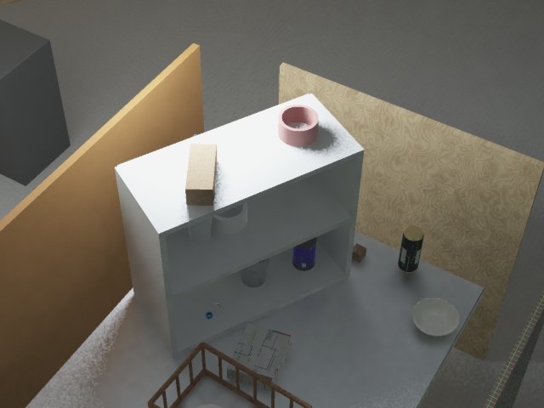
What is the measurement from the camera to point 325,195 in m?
2.35

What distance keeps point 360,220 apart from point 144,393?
40.75 inches

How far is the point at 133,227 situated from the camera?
2.14 metres

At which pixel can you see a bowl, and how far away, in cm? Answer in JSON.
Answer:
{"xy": [435, 316], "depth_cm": 238.3}

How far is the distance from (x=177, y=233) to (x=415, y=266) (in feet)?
2.11

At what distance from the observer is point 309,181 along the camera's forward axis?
2381 mm

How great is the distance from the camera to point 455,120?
3.93 meters

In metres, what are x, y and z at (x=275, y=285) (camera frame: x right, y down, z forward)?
(0.010, 0.208, 2.432)

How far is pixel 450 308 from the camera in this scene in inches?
93.59

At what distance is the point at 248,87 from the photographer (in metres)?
4.06

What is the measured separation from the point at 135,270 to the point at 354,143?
2.024ft

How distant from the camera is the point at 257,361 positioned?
2239 millimetres

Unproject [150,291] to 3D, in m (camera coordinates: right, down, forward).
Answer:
(-0.289, 0.208, 2.243)

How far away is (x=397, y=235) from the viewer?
2.94m

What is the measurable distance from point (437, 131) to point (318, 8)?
202.9 cm

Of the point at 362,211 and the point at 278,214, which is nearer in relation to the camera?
the point at 278,214

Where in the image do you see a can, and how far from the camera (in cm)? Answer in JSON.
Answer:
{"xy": [410, 248], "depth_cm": 241.2}

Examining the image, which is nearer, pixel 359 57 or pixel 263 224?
pixel 263 224

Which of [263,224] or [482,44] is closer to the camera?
[263,224]
